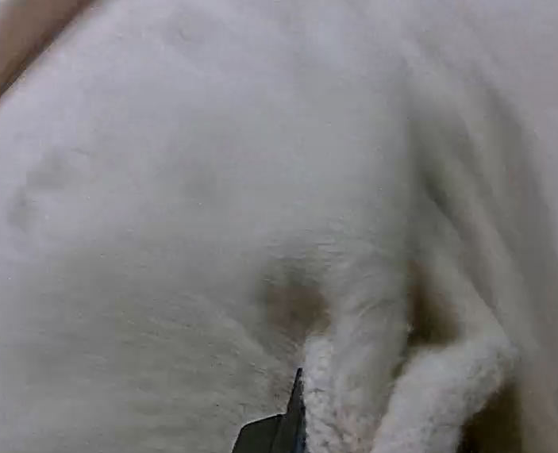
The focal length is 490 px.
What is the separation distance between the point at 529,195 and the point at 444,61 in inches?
3.77

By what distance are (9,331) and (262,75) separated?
295 mm

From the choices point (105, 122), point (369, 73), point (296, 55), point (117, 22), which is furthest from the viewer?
point (117, 22)

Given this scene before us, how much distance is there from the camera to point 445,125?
0.208 meters

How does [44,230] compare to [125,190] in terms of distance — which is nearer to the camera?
[125,190]

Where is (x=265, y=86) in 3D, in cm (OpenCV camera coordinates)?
(-1.0, -9.1, 31.0)

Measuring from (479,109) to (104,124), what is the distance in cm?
36.0

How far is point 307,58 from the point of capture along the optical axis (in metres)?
0.299

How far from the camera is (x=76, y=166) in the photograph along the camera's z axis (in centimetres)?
44.0

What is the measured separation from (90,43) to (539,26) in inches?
25.34

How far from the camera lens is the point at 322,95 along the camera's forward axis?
27.0 centimetres

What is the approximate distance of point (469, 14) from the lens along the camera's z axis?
23.7 cm

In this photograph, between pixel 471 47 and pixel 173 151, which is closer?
pixel 471 47

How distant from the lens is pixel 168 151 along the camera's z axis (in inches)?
13.40

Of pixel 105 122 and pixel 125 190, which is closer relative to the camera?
pixel 125 190

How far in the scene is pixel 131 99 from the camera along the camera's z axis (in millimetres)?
438

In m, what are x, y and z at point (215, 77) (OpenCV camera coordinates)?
(-0.050, -0.113, 0.358)

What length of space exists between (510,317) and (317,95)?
0.171 m

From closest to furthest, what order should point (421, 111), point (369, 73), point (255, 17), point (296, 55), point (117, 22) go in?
point (421, 111) < point (369, 73) < point (296, 55) < point (255, 17) < point (117, 22)

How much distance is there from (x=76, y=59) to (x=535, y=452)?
2.417 ft

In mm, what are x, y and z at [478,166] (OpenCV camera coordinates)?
(81, -26, 188)

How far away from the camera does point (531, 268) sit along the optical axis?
0.507 ft

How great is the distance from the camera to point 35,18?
2.658 feet
